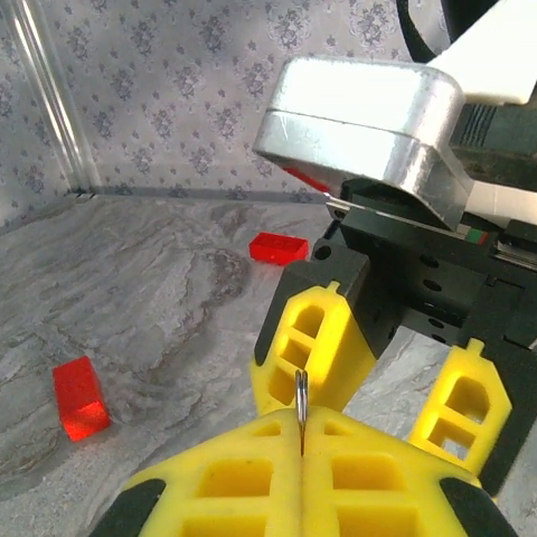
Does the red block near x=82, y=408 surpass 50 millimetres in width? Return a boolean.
false

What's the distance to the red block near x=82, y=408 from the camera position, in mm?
327 millimetres

